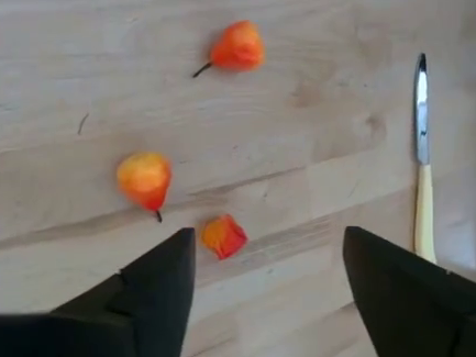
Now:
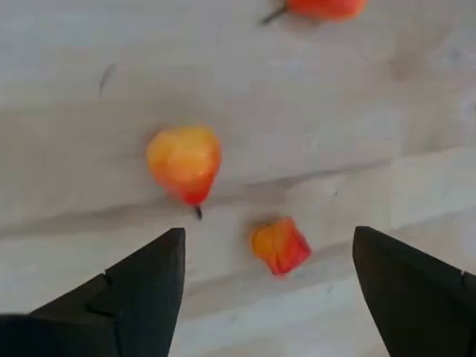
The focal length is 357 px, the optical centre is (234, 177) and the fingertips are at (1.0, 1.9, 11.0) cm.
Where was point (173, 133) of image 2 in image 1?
[135, 157]
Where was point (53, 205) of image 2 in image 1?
[47, 219]
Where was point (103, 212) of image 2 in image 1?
[86, 222]
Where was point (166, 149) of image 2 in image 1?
[131, 170]
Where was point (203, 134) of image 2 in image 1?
[158, 156]
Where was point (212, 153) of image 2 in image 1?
[165, 170]
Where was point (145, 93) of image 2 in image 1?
[112, 132]
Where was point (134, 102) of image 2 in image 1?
[105, 139]
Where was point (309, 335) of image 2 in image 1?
[258, 310]
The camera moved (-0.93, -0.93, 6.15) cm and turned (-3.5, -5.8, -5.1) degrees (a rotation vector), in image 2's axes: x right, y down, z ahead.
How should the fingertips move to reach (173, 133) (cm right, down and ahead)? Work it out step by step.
In image 1: (135, 157)
Lens distortion: small
Without the rotation = (135, 157) rotated by (3.5, 5.8, 5.1) degrees = (176, 129)
Parallax in y = 129 - 133 = -4 px, too small to triangulate
Depth: about 14.7 cm
Right of the camera = (x - centre x) * depth / focal length = (173 - 234) * 14.7 / 357 = -2.5 cm
Down from the camera = (y - centre y) * depth / focal length = (133 - 177) * 14.7 / 357 = -1.8 cm
Offset = (right, down, depth) - fingertips = (-2.5, -1.8, 14.7) - (1.0, 1.9, 11.0) = (-3.5, -3.7, 3.7) cm
If I closed now, would that point be between the fingertips? no
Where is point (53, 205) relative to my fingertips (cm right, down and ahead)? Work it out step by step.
In image 1: (47, 219)
Lens distortion: small
Without the rotation = (47, 219) rotated by (3.5, 5.8, 5.1) degrees = (90, 181)
Parallax in x = 90 - 53 = 37 px
Pixels from centre = 90 - 234 = -144 px
Depth = (focal length * move right - pixels from centre * move ahead) / parallax = (357 * (-0.93) - (-144) * 6.15) / 37 = (-332.01 - (-885.6)) / 37 = 553.59 / 37 = 15.0 cm
Right of the camera = (x - centre x) * depth / focal length = (53 - 234) * 15.0 / 357 = -7.6 cm
Down from the camera = (y - centre y) * depth / focal length = (205 - 177) * 15.0 / 357 = 1.2 cm
Offset = (right, down, depth) - fingertips = (-7.6, 1.2, 15.0) - (1.0, 1.9, 11.0) = (-8.6, -0.7, 4.0) cm
If I closed now, would that point be between the fingertips? no
